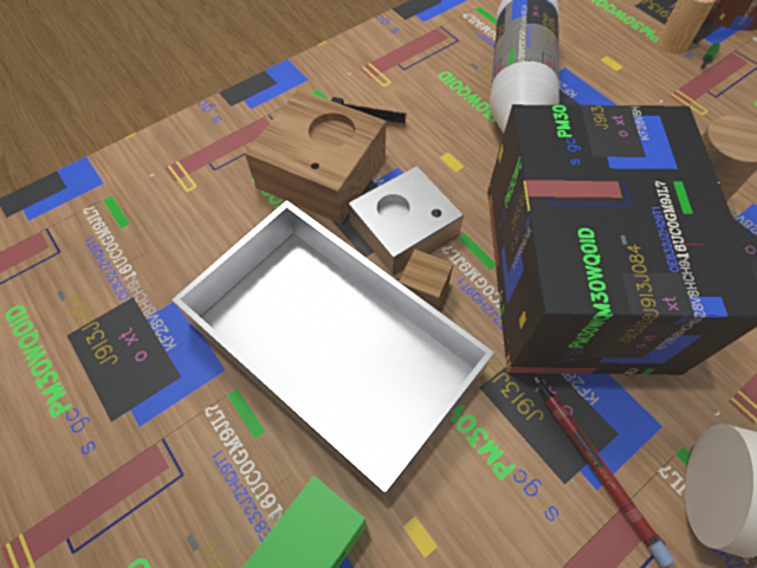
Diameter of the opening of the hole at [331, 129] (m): 0.04 meters
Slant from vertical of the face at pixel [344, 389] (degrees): 90°
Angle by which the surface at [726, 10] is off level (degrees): 89°
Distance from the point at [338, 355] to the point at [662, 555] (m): 0.22 meters
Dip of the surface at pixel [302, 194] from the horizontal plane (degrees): 90°
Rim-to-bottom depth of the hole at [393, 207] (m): 0.01 meters
